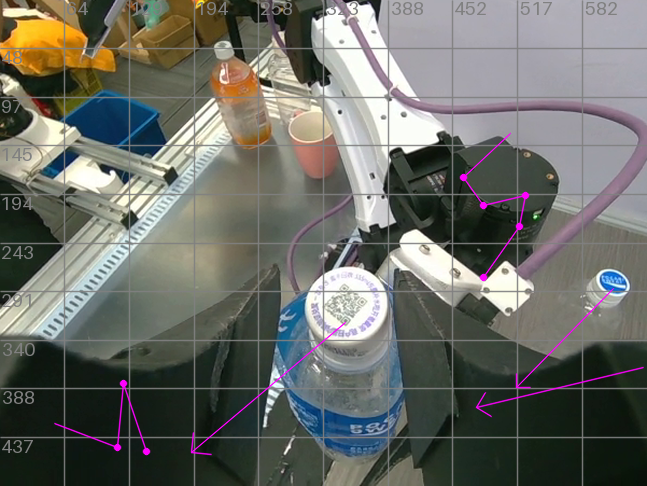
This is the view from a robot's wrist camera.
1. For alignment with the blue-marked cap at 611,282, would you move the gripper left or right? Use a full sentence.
Horizontally, the blue-marked cap at 611,282 is offset from the gripper to the right.
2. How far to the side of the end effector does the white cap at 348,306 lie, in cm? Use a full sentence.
The side-to-side move that centers the gripper on the white cap at 348,306 is 0.5cm to the right.
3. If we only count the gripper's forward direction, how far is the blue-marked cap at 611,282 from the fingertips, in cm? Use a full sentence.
The approach depth from the fingertips to the blue-marked cap at 611,282 is about 13.5cm.
